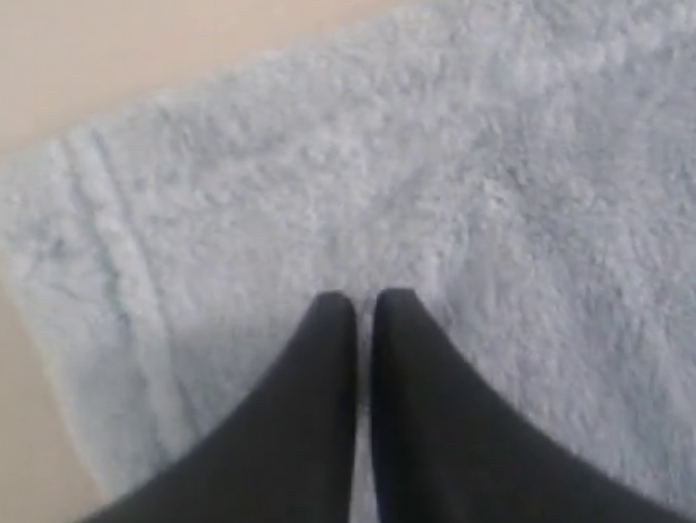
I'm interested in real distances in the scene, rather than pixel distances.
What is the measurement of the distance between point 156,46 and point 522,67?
6.7 cm

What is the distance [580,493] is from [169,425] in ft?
0.290

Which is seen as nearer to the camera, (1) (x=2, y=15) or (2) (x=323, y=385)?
(2) (x=323, y=385)

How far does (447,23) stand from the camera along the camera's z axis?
0.441 feet

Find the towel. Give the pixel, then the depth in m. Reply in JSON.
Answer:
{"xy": [571, 150], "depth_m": 0.132}

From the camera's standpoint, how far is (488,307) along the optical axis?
132mm

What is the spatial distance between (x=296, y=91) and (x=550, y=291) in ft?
0.183

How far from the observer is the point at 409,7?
136mm

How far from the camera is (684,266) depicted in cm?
13.1

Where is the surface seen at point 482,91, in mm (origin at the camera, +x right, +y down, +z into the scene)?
(23, -29, 133)

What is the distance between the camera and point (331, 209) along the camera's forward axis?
0.136 m

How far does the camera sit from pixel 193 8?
14.4cm

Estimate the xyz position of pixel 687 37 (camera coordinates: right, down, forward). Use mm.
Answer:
(58, -38, 130)

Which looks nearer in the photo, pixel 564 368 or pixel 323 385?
pixel 323 385

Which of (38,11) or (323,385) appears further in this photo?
(38,11)

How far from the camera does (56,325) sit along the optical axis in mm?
141

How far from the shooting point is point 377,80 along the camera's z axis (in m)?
0.135

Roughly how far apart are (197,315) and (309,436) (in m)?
0.065
